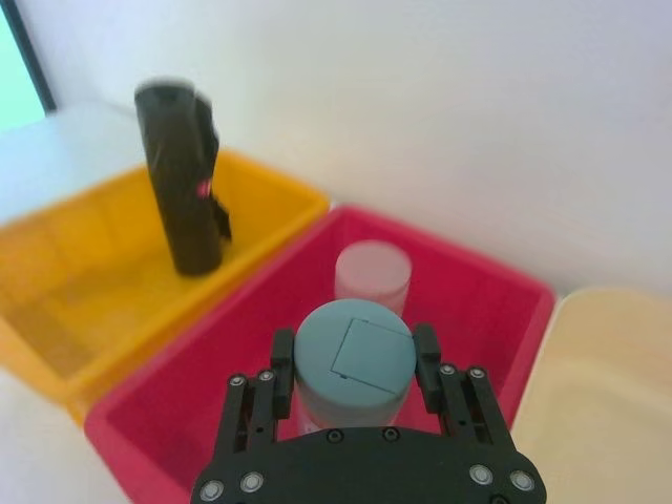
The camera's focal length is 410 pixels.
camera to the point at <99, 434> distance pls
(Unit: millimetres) That's 194 mm.
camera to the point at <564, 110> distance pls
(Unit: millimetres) Its depth is about 303 mm.
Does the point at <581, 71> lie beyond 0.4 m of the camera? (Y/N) N
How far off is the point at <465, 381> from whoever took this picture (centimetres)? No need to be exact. That's 15 cm.
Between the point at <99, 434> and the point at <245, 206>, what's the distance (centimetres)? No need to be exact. Approximately 25 cm.
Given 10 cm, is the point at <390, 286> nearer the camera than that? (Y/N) N
